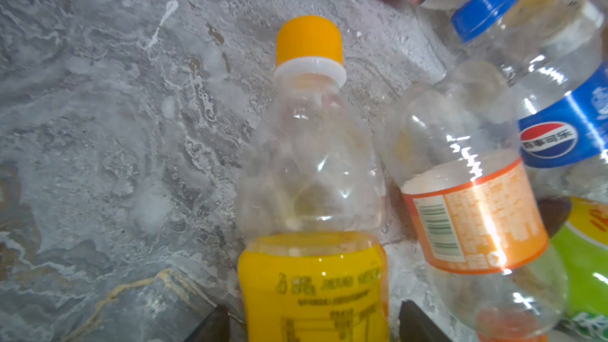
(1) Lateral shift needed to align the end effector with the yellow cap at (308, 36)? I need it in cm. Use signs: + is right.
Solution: -0.1
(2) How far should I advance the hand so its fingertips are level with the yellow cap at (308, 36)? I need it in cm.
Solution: 4.4
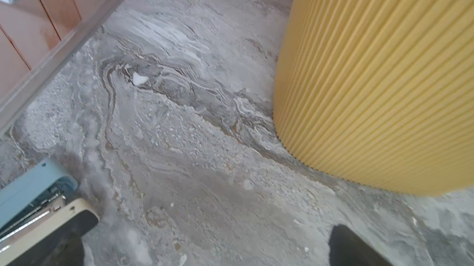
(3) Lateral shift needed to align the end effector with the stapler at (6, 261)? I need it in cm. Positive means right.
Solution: -14.1
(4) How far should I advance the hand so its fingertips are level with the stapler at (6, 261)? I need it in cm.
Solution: 5.1
